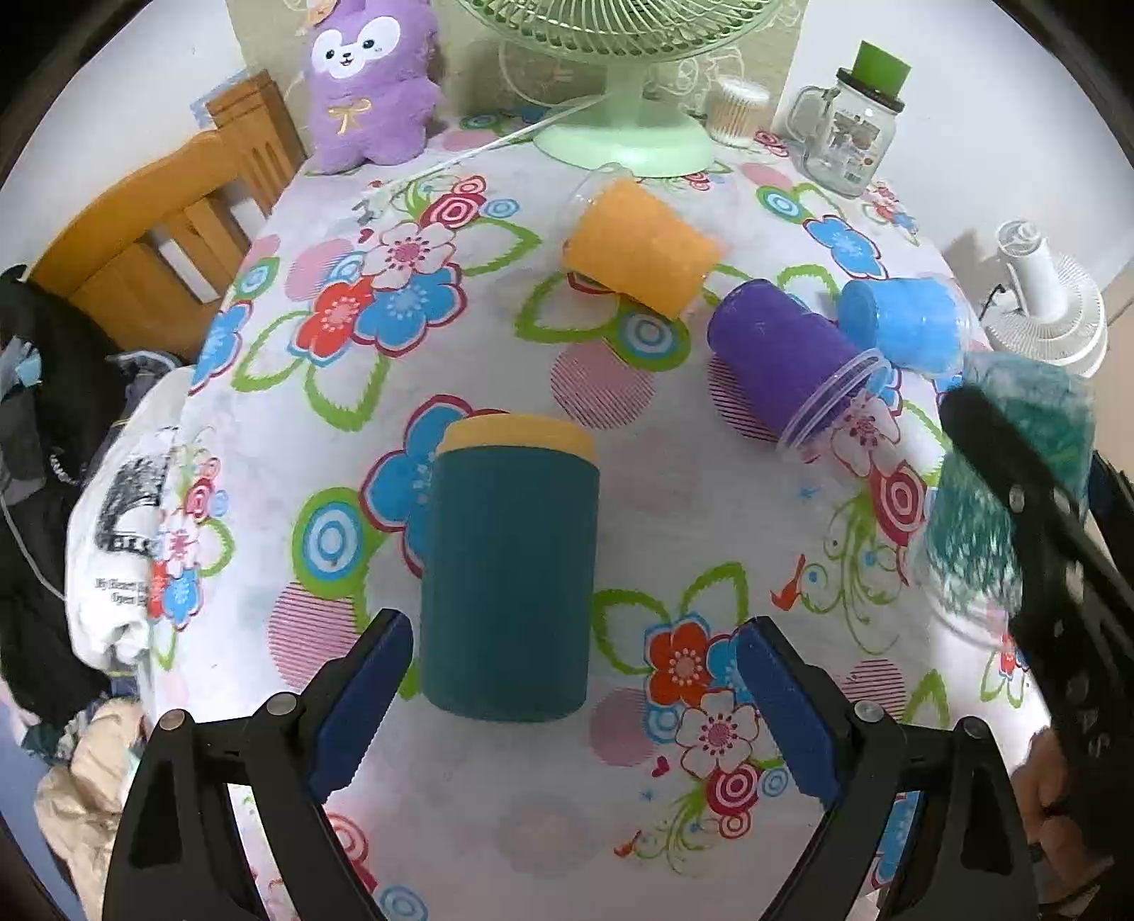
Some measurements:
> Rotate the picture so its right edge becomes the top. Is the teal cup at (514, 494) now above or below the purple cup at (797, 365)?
below
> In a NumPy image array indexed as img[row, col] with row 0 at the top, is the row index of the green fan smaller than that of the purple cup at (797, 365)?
yes
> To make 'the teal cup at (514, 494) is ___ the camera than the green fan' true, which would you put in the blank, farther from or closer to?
closer to
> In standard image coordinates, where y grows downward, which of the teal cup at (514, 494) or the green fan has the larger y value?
the teal cup
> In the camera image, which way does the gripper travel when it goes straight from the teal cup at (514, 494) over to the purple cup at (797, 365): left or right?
right
